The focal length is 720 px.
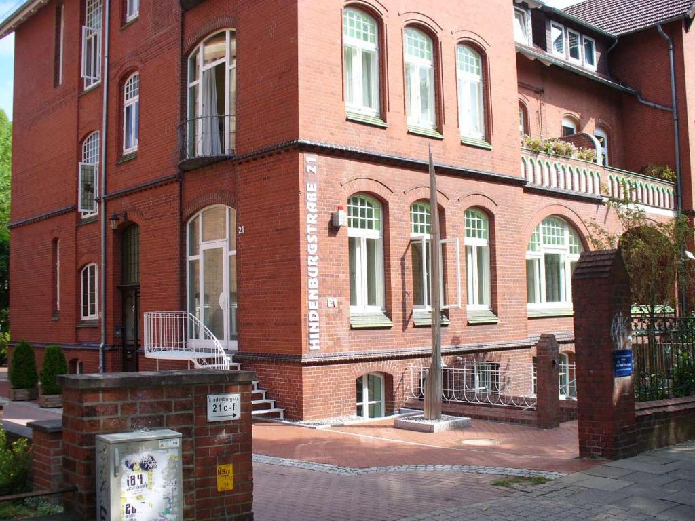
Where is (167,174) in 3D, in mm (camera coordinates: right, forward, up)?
(-4346, 17469, 2071)

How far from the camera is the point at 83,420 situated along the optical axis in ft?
16.6

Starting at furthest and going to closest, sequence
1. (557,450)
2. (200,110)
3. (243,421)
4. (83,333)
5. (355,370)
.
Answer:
(83,333)
(200,110)
(355,370)
(557,450)
(243,421)

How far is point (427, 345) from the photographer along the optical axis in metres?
15.7

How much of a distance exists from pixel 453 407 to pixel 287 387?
321cm

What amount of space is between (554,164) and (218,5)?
9.98 m

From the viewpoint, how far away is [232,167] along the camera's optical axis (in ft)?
50.6

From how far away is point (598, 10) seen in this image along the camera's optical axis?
2969cm

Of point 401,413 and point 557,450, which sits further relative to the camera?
point 401,413

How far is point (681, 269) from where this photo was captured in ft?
57.2

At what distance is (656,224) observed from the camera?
20172mm

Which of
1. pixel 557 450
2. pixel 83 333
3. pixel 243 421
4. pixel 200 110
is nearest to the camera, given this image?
pixel 243 421

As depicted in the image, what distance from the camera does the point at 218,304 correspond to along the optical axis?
16094mm

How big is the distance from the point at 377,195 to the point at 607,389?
7.43 metres

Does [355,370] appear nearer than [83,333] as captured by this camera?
Yes

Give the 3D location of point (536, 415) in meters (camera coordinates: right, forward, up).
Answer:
(3.23, 12.38, -2.65)

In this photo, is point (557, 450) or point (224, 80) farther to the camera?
point (224, 80)

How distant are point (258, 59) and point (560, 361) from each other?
11.8 m

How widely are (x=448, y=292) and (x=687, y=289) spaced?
9315mm

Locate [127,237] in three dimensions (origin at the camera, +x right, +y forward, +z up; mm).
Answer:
(-6010, 19766, 620)

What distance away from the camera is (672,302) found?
18.0 metres

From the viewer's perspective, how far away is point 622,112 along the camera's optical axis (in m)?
26.9

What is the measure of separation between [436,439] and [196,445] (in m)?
6.61
